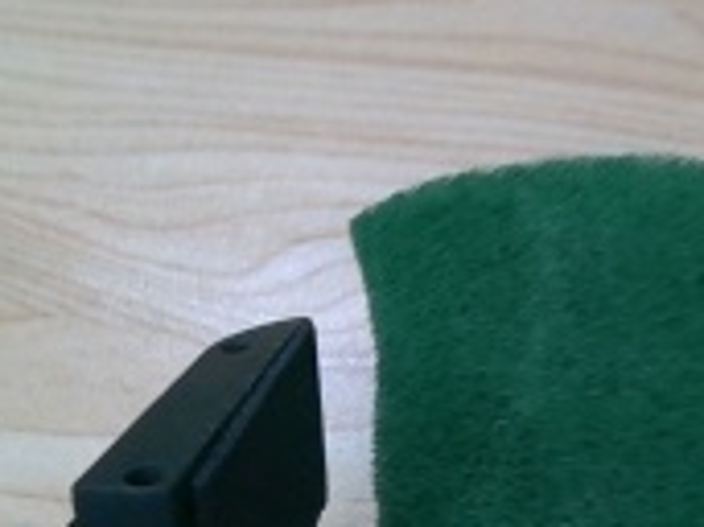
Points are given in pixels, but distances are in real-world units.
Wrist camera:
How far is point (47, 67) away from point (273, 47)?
Roughly 5.0 cm in a straight line.
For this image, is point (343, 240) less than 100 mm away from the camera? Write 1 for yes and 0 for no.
0
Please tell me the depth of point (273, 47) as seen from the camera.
Roughly 20.4 cm from the viewpoint.
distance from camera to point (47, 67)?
About 21.6 cm from the camera.
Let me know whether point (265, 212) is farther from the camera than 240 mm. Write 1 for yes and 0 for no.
0
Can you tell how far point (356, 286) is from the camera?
It's roughly 16.5 cm from the lens.
